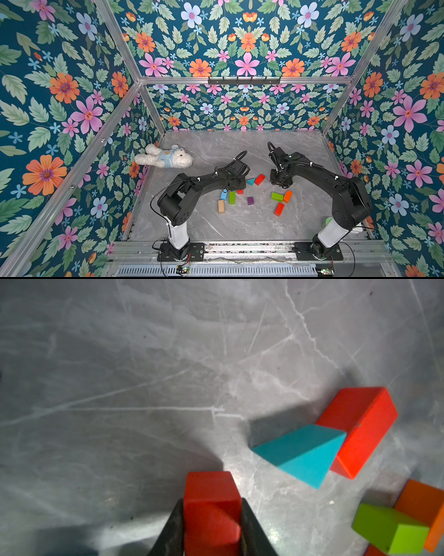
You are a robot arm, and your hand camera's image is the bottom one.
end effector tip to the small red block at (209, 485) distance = 1.8 cm
